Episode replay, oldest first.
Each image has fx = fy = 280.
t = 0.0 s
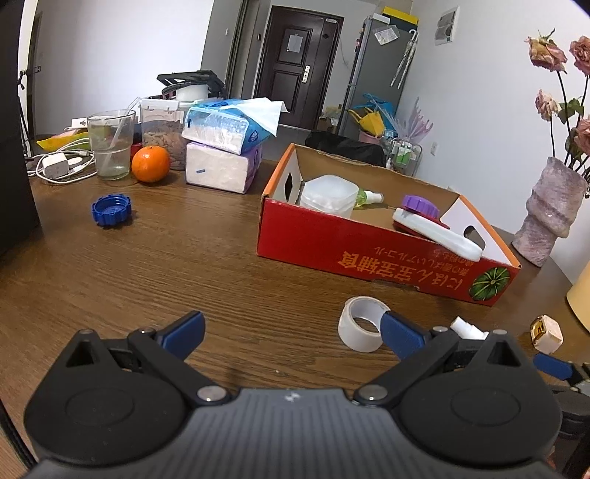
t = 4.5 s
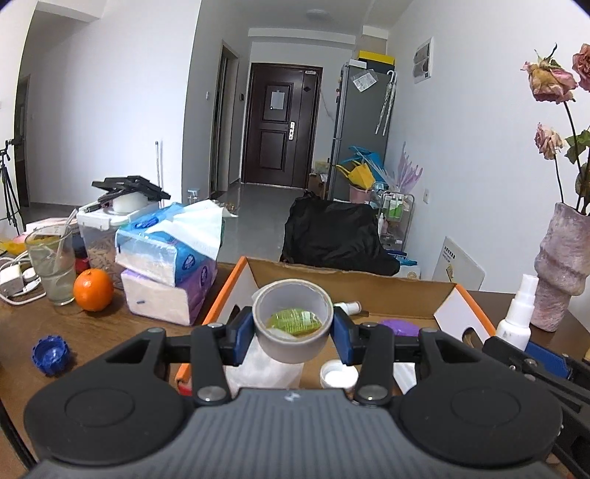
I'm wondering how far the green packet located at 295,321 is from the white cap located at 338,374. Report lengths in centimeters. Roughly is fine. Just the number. 18
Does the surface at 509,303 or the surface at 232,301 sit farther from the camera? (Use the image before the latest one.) surface at 509,303
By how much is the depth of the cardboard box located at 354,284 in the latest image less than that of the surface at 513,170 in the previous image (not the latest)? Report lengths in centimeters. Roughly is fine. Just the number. 46
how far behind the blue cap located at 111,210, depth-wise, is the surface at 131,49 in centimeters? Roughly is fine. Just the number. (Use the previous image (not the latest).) 161
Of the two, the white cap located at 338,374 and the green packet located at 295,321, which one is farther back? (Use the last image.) white cap
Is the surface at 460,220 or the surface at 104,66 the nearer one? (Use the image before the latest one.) surface at 460,220
